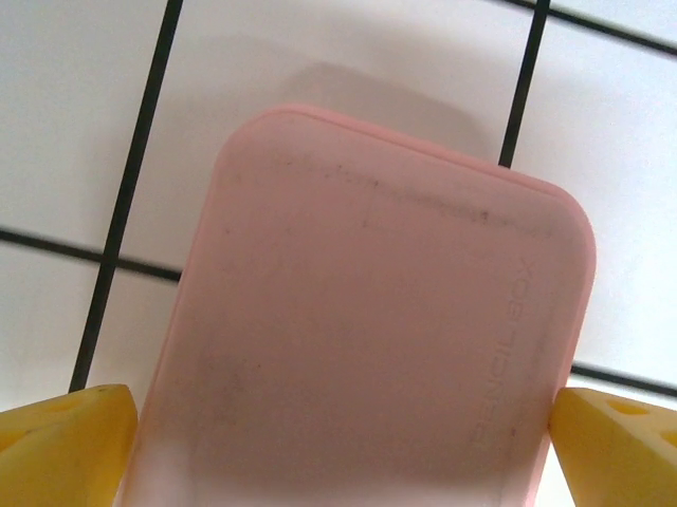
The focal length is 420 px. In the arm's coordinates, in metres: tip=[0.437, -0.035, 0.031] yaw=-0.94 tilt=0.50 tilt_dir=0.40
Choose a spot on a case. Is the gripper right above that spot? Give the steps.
Case: pixel (370, 317)
Where the gripper would land: (342, 408)
Error right in the picture: about 0.005 m
Error up in the picture: about 0.021 m
Picture right, in the arm's axes = (cos(yaw), sin(yaw)) = (cos(-0.94), sin(-0.94)) = (0.590, -0.808)
Picture up, in the arm's axes = (-sin(yaw), cos(yaw)) = (0.808, 0.590)
Move = error right * picture right + error up * picture up = 0.005 * (0.590, -0.808) + 0.021 * (0.808, 0.590) = (0.020, 0.008) m
Goal = tip + move = (0.437, -0.035) + (0.020, 0.008) = (0.457, -0.027) m
Distance to move = sqrt(0.020^2 + 0.008^2) = 0.022 m
Lined up (within 0.02 m)? 0.022 >= 0.02, so no
